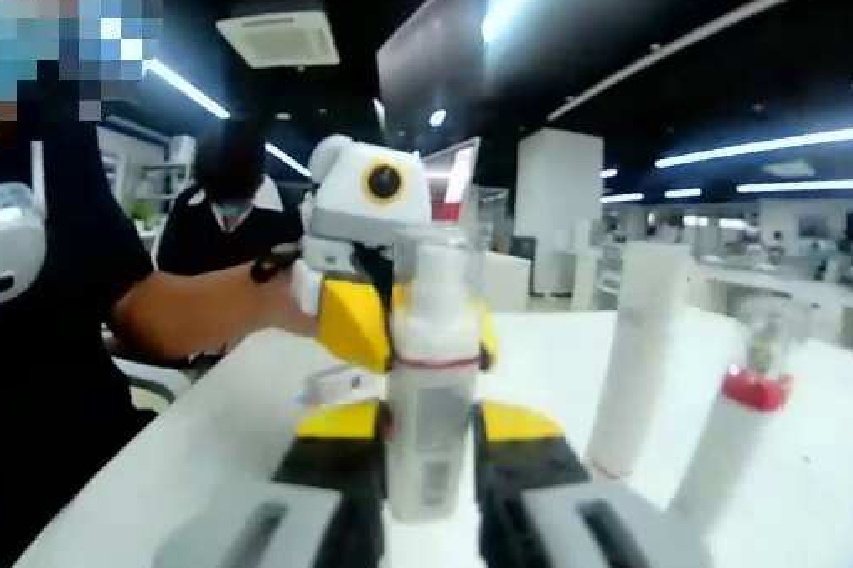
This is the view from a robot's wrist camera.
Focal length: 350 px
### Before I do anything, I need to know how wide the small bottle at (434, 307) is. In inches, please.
1.1in

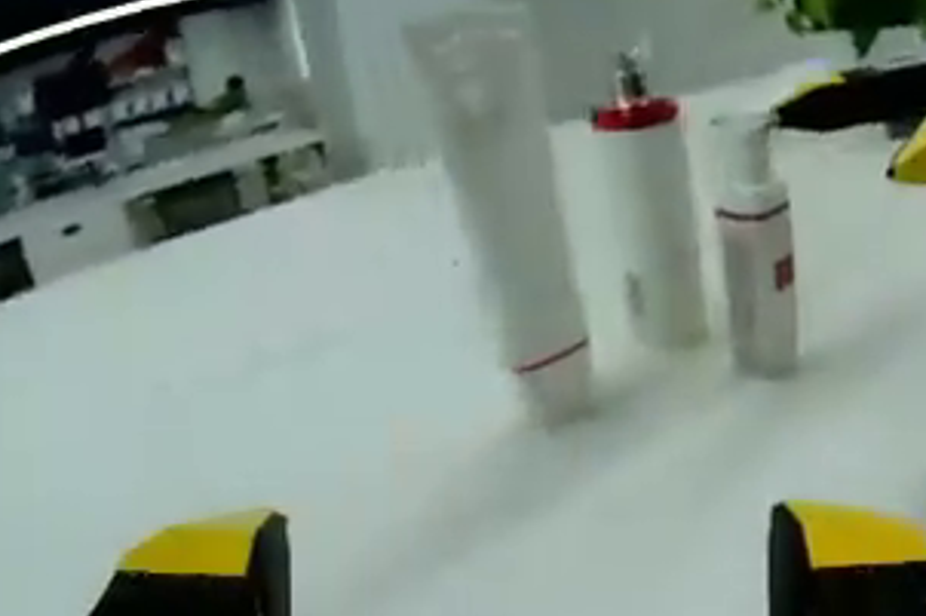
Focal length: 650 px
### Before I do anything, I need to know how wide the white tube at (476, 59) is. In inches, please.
1.7in

